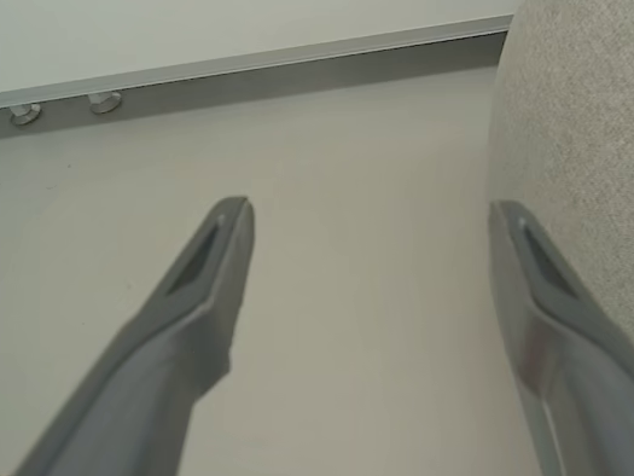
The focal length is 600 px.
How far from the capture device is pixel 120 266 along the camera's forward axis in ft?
1.890

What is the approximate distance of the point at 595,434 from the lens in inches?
2.71

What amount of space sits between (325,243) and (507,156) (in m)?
0.260

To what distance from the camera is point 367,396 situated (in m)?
0.458

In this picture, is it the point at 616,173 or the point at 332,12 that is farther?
the point at 332,12

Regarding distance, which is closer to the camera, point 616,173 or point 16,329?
point 616,173

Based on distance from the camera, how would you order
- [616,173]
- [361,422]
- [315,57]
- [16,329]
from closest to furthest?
[616,173], [361,422], [16,329], [315,57]

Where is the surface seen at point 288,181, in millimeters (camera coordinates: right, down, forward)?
(-29, -57, 598)

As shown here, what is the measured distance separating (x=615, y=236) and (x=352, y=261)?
0.338 meters

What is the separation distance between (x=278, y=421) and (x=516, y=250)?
39.6cm

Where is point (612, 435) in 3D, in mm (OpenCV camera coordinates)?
(33, 22, 67)

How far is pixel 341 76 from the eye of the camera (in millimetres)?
679

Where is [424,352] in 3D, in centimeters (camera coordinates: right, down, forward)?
(8.4, 8.8, 47.0)

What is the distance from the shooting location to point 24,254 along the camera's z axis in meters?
0.606

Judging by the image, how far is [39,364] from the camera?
0.530 meters

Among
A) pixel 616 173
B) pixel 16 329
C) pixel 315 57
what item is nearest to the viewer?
pixel 616 173

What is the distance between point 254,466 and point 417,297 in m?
0.178

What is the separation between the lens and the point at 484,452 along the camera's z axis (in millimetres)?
419

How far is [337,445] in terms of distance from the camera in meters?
0.442

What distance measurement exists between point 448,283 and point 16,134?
0.550 m

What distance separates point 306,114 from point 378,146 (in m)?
0.101

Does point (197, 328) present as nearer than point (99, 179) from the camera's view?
Yes

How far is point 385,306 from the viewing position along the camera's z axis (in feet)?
1.634
